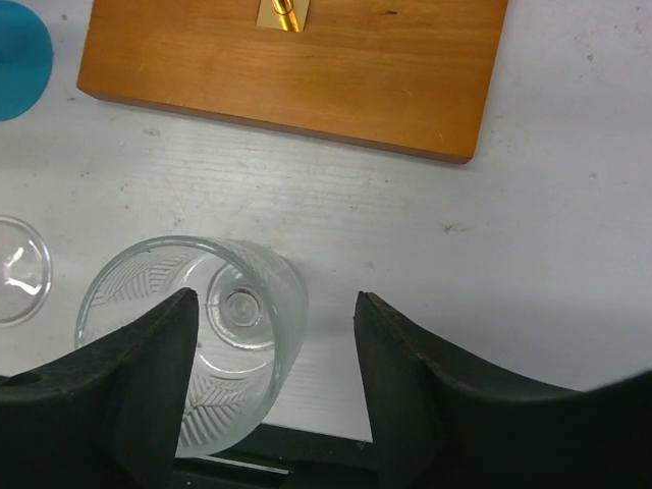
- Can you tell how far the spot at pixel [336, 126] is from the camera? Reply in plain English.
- 22.2 cm from the camera.
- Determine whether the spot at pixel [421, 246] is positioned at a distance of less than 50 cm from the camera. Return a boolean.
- True
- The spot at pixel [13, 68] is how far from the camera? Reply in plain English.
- I'd say 25.1 cm.
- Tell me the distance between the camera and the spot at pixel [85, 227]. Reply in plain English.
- I'd say 25.0 cm.
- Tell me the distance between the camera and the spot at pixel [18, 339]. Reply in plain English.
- Approximately 25.4 cm.
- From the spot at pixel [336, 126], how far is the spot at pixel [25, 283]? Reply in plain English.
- It comes to 20.8 cm.
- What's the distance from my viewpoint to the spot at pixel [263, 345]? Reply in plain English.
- Maybe 23.3 cm.
